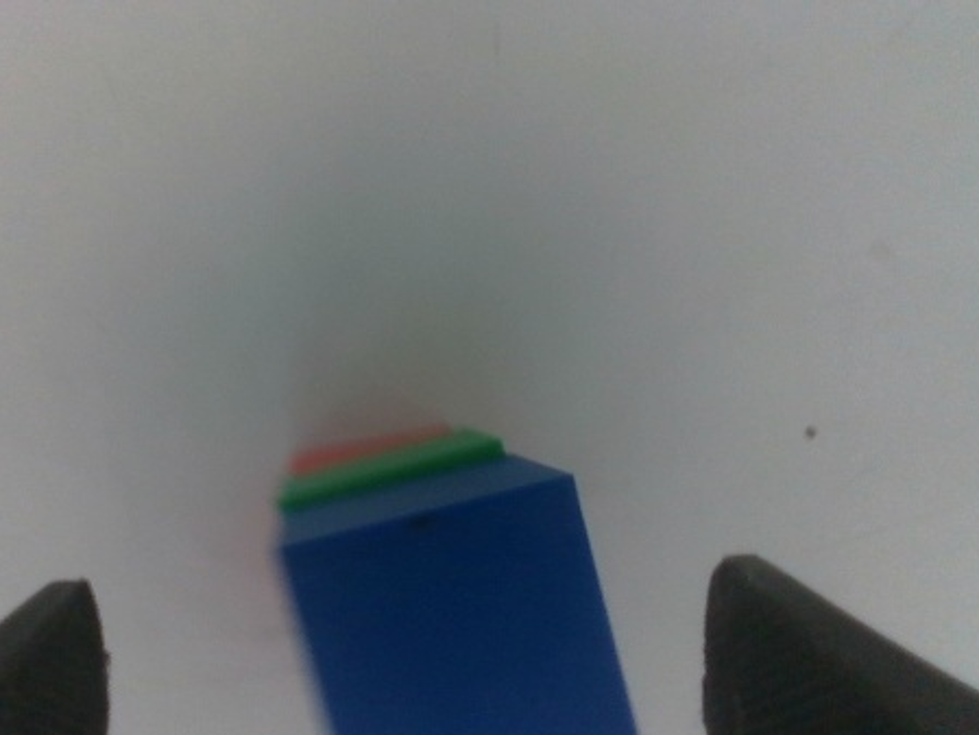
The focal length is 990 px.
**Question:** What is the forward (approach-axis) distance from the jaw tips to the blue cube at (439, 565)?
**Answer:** Estimated 0.055 metres.

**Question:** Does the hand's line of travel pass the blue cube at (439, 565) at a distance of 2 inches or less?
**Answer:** yes

